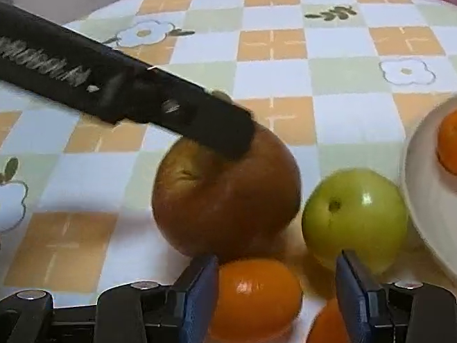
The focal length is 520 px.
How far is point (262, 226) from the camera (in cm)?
20.7
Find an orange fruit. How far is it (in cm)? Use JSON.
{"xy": [260, 292], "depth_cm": 18.7}
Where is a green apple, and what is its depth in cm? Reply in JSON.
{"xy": [356, 211], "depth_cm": 20.6}
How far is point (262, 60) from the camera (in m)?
0.398
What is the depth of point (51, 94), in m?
0.130
